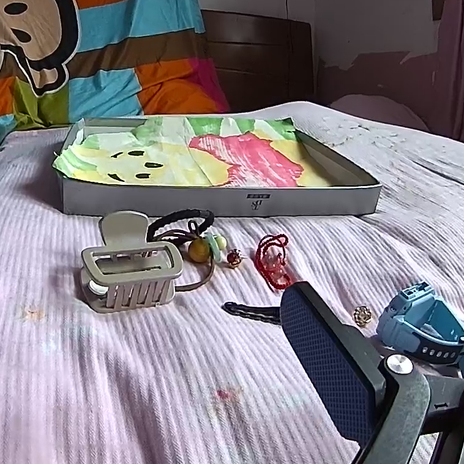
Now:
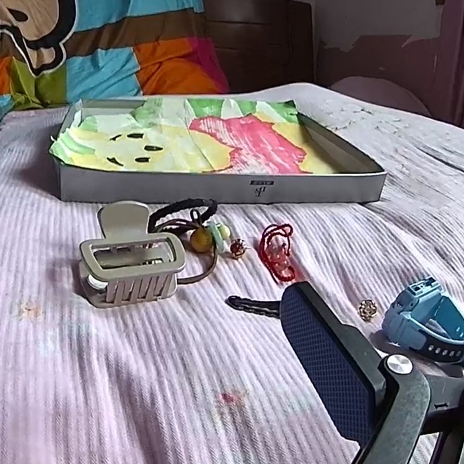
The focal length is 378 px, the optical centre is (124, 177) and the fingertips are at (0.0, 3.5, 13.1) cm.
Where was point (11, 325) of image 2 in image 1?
[15, 326]
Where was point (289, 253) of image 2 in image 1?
[284, 262]
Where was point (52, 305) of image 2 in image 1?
[55, 308]
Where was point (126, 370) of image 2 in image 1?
[125, 369]
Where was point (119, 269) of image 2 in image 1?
[119, 275]
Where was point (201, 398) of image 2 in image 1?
[197, 394]
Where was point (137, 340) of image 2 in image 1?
[136, 341]
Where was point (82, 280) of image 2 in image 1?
[83, 287]
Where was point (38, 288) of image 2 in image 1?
[41, 293]
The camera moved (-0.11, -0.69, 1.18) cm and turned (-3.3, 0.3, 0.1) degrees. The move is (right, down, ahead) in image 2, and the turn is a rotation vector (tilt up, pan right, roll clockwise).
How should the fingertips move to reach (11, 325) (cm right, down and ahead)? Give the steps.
In image 1: (15, 326)
Lens distortion: large, but it mostly cancels out here
Without the rotation = (15, 326) rotated by (3.3, -0.3, -0.1) degrees = (15, 302)
Shift in y = 302 - 325 = -23 px
Pixels from centre = 302 - 177 = 125 px
Depth = (focal length × move down - pixels from centre × move ahead) / shift = (378 × (-0.69) - 125 × 1.18) / (-23) = (-260.82 - 147.5) / (-23) = -408.32 / (-23) = 17.8 cm
Right of the camera ≈ -5.8 cm
Down from the camera ≈ 7.6 cm
Offset = (right, down, depth) - fingertips = (-5.8, 7.6, 17.8) - (0.0, 3.5, 13.1) = (-5.8, 4.1, 4.7) cm
Between the fingers? no
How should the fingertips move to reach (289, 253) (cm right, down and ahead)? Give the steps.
In image 1: (284, 262)
Lens distortion: too large to triangulate
Estimated depth ≈ 26.0 cm
Right of the camera ≈ 12.4 cm
Down from the camera ≈ 5.7 cm
Offset = (right, down, depth) - fingertips = (12.4, 5.7, 26.0) - (0.0, 3.5, 13.1) = (12.4, 2.2, 12.9) cm
Between the fingers? no
